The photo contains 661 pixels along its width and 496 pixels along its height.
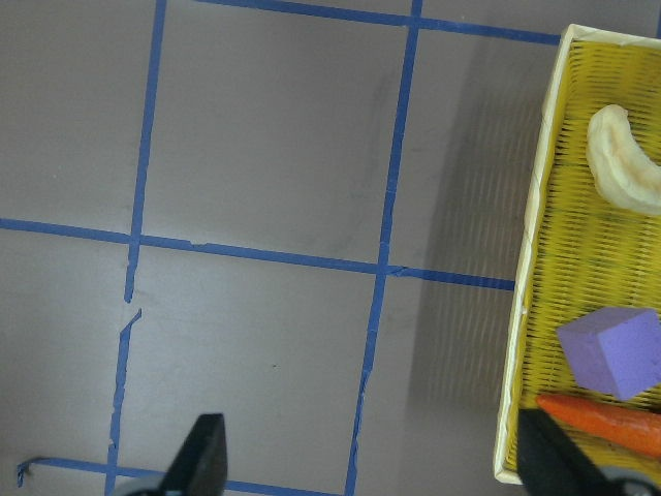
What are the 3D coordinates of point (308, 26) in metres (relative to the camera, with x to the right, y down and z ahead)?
(-0.022, -0.211, 0.453)

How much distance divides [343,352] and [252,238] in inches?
5.66

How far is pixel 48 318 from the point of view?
0.475 metres

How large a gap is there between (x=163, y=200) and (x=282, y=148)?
126 millimetres

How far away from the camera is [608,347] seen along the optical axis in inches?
15.55

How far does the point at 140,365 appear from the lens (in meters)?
0.477

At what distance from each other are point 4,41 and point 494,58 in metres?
0.469

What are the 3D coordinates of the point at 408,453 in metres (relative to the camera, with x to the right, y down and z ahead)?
(0.077, 0.204, 0.479)

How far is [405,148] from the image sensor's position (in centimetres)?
46.0

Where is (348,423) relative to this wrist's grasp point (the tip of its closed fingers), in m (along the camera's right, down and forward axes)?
(0.005, 0.115, 0.318)

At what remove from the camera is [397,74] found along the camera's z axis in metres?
0.456

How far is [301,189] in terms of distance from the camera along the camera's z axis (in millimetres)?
464

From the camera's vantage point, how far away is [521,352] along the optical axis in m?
0.437

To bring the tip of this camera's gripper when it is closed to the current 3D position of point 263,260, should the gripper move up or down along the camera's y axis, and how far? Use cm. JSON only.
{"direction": "up", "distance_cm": 4.7}

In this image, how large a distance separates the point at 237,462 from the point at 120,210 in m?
0.276

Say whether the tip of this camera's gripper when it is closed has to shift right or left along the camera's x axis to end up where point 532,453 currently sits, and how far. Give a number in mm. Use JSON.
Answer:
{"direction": "right", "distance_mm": 44}

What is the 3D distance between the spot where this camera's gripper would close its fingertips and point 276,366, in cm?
32.7

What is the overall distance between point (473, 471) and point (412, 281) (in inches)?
7.96

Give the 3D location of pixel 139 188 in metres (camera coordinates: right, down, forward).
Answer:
(-0.186, -0.059, 0.465)

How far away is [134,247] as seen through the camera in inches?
18.47

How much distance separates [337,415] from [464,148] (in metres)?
0.290

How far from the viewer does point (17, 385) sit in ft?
1.574
